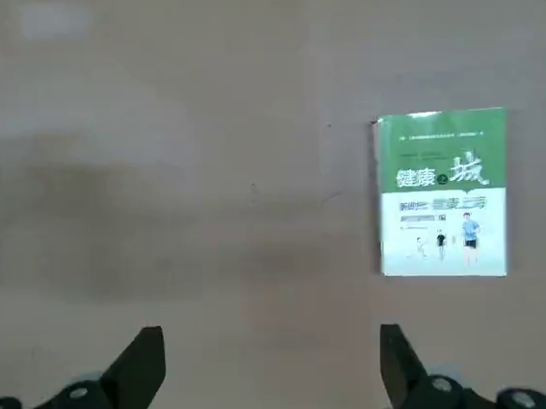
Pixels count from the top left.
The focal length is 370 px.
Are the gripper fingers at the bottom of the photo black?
Yes, they are black.
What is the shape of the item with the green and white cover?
Rectangular
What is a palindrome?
A palindrome is a word or phrase that reads the same forwards and backwards.
how wide would u say the green book at x=442, y=191 is
About 17.8cm
how far away is the green book at x=442, y=191 from the camera in this shot
About 53.4cm
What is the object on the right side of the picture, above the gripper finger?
A book
